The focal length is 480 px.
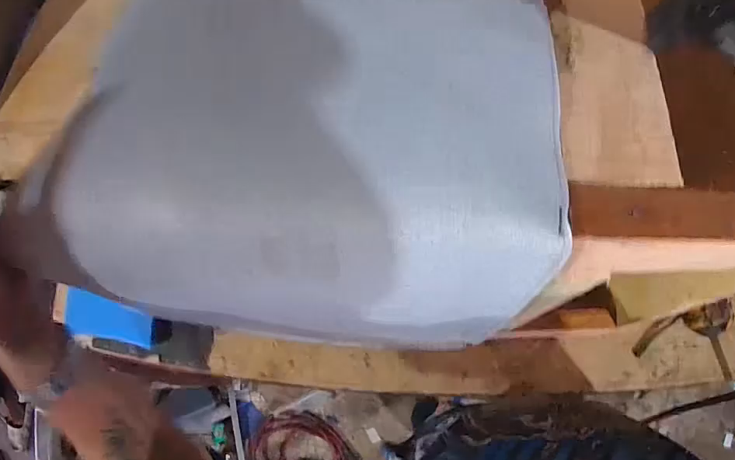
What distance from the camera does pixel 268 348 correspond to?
1.926 feet

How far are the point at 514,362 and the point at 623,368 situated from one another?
13.8cm

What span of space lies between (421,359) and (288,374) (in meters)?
0.170

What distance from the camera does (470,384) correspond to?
53.8 cm

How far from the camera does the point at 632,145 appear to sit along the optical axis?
16.8 cm

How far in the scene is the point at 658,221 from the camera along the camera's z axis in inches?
6.22

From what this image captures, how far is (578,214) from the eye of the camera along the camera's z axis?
0.163m

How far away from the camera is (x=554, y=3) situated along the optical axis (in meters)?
0.195

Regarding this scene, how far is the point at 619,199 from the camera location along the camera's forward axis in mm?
162

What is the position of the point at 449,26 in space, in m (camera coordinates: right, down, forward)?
(0.030, -0.081, 0.177)

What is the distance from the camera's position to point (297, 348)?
1.898 feet

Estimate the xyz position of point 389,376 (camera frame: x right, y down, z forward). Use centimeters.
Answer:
(2.1, 17.5, 55.6)

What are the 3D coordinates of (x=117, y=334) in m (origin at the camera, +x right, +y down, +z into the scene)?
(-0.363, 0.143, 0.599)

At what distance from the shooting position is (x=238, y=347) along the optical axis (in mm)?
594
